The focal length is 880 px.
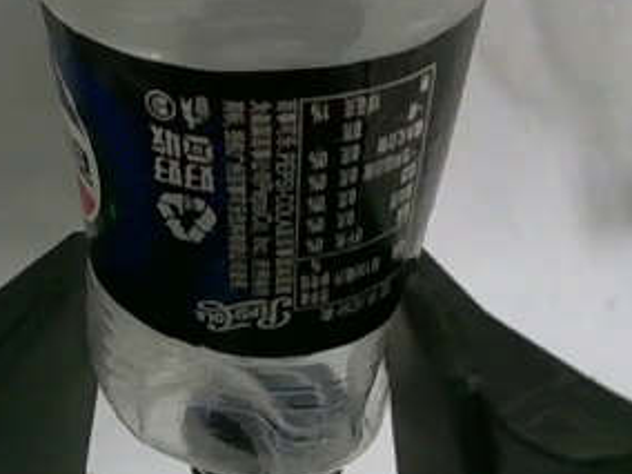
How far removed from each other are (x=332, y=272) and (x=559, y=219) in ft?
0.318

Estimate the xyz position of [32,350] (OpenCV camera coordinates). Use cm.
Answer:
(-3.2, 1.3, 9.7)

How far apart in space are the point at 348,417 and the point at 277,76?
0.063 metres

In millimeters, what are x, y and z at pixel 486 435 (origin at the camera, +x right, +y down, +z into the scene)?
(14, 16, 73)

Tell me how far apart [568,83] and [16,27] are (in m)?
0.105

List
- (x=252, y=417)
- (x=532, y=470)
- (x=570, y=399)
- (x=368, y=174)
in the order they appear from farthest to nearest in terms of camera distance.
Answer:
(x=252, y=417) > (x=368, y=174) > (x=570, y=399) > (x=532, y=470)

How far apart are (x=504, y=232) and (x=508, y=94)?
3.5 cm

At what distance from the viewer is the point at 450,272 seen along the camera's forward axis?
0.199 metres

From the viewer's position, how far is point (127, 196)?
0.107m

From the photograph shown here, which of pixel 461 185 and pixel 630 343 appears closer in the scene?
pixel 461 185

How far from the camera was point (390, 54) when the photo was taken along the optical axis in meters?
0.097

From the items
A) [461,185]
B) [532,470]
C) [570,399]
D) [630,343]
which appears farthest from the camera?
[630,343]

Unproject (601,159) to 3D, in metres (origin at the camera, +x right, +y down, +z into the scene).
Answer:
(0.060, -0.017, 0.187)

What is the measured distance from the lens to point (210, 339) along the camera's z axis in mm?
119

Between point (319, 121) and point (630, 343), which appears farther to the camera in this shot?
point (630, 343)

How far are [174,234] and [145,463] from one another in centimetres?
12.9

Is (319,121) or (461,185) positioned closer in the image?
(319,121)

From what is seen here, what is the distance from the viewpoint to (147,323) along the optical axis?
120mm

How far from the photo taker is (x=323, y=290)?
115 millimetres

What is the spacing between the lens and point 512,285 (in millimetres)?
206

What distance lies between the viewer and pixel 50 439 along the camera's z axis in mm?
106

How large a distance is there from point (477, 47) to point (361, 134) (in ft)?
0.234

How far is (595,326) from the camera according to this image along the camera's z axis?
220 mm
